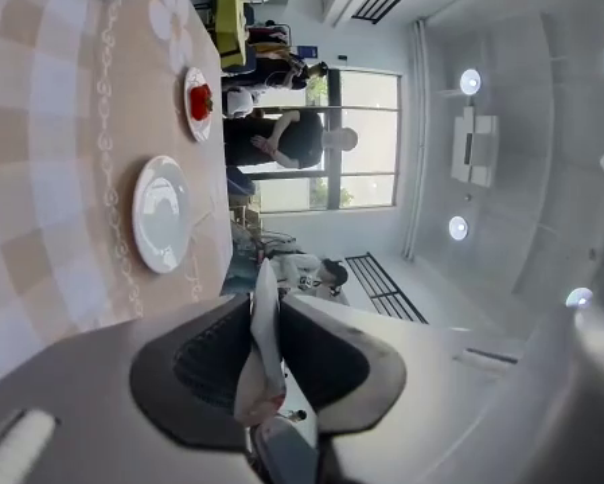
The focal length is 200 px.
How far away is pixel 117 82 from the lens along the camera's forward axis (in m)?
0.10

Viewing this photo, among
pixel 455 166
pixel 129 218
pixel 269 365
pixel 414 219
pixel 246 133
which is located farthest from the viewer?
pixel 414 219

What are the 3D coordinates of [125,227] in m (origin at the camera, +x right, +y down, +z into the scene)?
(-0.161, -0.006, 0.147)

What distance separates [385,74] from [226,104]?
3.65 m

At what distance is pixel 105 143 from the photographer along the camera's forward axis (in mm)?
105

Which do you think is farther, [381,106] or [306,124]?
[381,106]

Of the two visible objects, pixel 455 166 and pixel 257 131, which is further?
pixel 455 166

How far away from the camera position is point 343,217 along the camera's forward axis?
4.95m

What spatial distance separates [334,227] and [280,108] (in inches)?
119.87

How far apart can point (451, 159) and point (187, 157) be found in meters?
5.18

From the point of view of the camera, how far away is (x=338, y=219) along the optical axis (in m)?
4.95

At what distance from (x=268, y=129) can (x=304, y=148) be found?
1.011 ft

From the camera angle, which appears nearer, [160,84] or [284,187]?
[160,84]

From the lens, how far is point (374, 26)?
9.274ft

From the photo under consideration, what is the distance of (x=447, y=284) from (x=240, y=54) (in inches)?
220.83

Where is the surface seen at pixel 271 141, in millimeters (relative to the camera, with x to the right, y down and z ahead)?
(-203, -688, 1270)

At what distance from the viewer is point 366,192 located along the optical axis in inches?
193.70

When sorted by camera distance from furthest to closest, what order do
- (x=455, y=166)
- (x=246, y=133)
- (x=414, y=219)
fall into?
1. (x=414, y=219)
2. (x=455, y=166)
3. (x=246, y=133)

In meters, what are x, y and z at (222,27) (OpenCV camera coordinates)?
(-0.459, -1.337, 0.767)

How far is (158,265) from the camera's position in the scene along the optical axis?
196 millimetres

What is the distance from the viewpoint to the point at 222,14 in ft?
2.35

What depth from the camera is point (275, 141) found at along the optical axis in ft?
4.20

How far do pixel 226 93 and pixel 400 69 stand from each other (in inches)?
155.01
